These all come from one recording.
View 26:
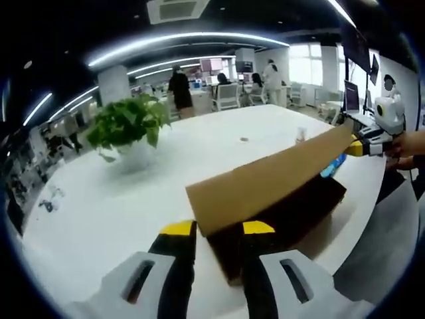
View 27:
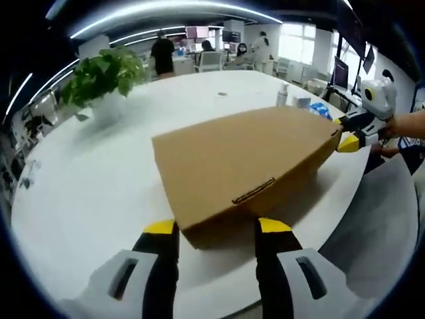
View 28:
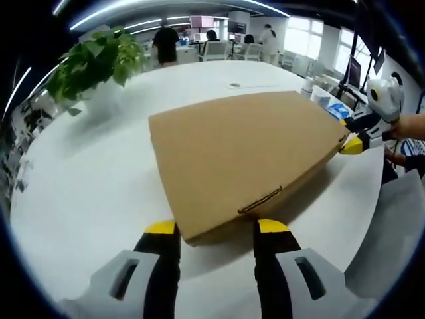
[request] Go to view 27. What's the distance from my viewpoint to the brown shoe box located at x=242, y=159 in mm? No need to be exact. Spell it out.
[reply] one hundred twenty-one millimetres
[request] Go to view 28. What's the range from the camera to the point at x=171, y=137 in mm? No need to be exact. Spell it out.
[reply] one hundred thirty-one millimetres
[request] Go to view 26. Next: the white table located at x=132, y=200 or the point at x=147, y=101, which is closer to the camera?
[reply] the white table located at x=132, y=200
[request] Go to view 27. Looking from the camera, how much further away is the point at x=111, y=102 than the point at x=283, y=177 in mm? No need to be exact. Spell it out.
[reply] two hundred sixty-two millimetres
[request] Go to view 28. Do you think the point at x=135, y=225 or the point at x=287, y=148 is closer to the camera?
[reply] the point at x=287, y=148
